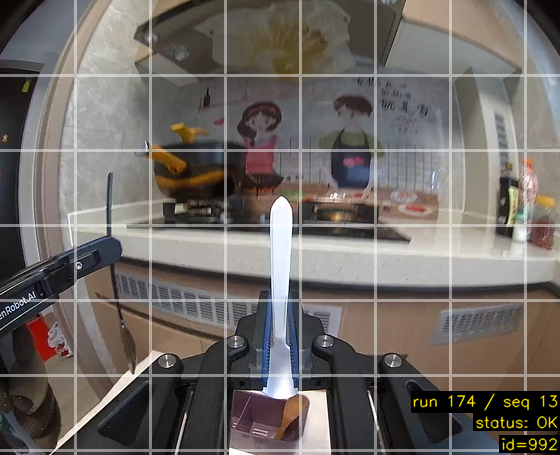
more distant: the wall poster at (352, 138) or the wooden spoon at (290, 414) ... the wall poster
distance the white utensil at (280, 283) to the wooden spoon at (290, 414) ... 277 mm
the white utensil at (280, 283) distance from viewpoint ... 115 mm
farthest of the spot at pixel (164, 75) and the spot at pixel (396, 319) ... the spot at pixel (164, 75)
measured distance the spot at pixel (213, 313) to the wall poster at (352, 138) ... 788 mm
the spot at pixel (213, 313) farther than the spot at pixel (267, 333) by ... 322 mm
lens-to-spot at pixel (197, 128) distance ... 946 mm
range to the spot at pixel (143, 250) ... 395 mm
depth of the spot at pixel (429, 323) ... 312 mm
